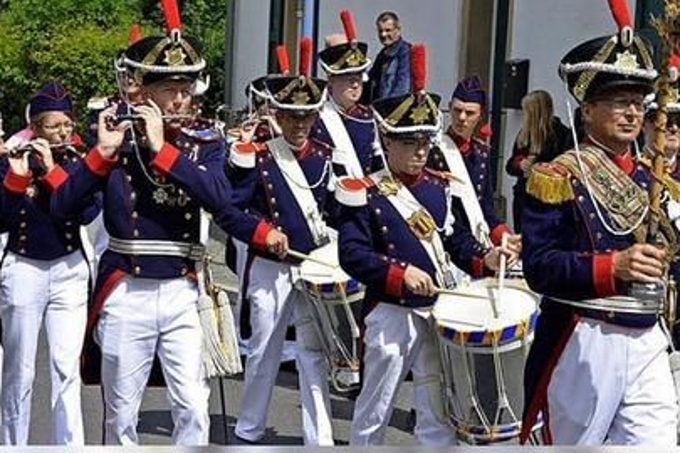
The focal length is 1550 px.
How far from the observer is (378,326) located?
6.00 meters

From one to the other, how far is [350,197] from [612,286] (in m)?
1.77

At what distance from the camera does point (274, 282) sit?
7180 mm

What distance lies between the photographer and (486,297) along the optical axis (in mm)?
5775

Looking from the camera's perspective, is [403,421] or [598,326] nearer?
[598,326]

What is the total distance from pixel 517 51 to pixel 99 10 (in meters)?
10.4

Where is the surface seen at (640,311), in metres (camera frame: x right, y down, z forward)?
(0.86, 0.24, 4.47)

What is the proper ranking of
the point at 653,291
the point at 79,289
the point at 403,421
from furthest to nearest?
1. the point at 403,421
2. the point at 79,289
3. the point at 653,291

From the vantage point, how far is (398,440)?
7407 mm

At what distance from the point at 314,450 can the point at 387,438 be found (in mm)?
5058

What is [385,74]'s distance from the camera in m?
10.3

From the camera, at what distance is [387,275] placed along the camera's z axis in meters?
5.79

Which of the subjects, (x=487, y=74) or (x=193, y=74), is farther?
(x=487, y=74)

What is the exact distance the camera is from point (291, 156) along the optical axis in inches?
290

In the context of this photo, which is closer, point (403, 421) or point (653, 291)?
point (653, 291)

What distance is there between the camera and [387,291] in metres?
5.81

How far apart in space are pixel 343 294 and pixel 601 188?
2.57 meters

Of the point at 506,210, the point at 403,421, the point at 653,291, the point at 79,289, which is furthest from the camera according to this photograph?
the point at 506,210

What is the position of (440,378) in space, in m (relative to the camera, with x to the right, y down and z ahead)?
(0.38, 0.58, 5.93)

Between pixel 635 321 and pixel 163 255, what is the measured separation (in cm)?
176

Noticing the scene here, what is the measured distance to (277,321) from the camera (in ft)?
23.6

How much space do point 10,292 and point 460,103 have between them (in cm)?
271

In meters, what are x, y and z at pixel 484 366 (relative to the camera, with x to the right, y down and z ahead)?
(0.52, 0.50, 5.60)
